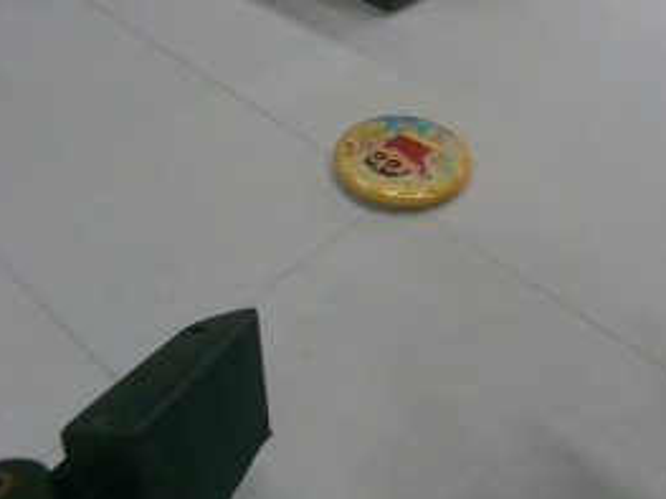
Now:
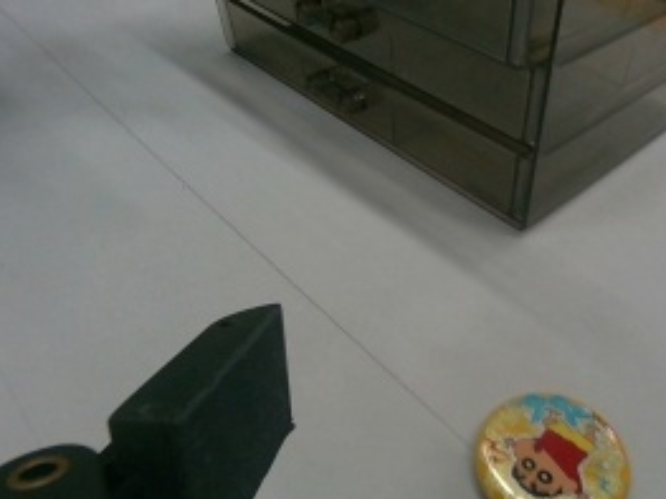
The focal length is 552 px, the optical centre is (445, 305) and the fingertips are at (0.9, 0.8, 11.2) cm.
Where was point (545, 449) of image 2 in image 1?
[395, 146]
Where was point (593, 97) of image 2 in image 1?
out of view
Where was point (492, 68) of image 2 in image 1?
out of view
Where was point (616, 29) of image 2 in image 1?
out of view
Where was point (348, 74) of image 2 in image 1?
out of view
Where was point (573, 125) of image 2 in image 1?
out of view
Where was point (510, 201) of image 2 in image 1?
out of view
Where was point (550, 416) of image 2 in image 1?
[402, 127]
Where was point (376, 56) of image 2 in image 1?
out of view
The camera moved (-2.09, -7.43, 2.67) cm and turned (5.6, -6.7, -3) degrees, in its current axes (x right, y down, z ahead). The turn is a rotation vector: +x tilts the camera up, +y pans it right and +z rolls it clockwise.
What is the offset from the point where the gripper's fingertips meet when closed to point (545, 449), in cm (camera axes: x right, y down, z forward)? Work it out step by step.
Same point in image 1: (395, 146)
Lens distortion: small
Without the rotation = (395, 146) rotated by (-5.6, 6.7, 3) degrees = (467, 203)
Disparity in y = 203 − 449 = -246 px
Pixels from centre = 203 − 305 = -102 px
Depth = (focal length × move down − pixels from centre × move ahead) ÷ disparity = (552 × (-7.43) − (-102) × 2.67) ÷ (-246) = (-4101.36 − (-272.34)) ÷ (-246) = -3829.02 ÷ (-246) = 15.6 cm
Right of the camera = (x − centre x) × depth ÷ focal length = (545 − 445) × 15.6 ÷ 552 = 2.8 cm
Down from the camera = (y − centre y) × depth ÷ focal length = (449 − 305) × 15.6 ÷ 552 = 4.1 cm
From the fingertips = (right, down, depth) − fingertips = (2.8, 4.1, 15.6) − (0.9, 0.8, 11.2) = (1.9, 3.3, 4.4) cm
Between the fingers? no
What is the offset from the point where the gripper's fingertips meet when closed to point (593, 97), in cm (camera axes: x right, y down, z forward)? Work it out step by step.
Same point in image 1: out of view, so can't triangulate
Depth by eye ≈ 20.1 cm
Right of the camera = (x − centre x) × depth ÷ focal length = (593 − 445) × 20.1 ÷ 552 = 5.4 cm
Down from the camera = (y − centre y) × depth ÷ focal length = (97 − 305) × 20.1 ÷ 552 = -7.6 cm
From the fingertips = (right, down, depth) − fingertips = (5.4, -7.6, 20.1) − (0.9, 0.8, 11.2) = (4.5, -8.4, 8.9) cm
Between the fingers? no
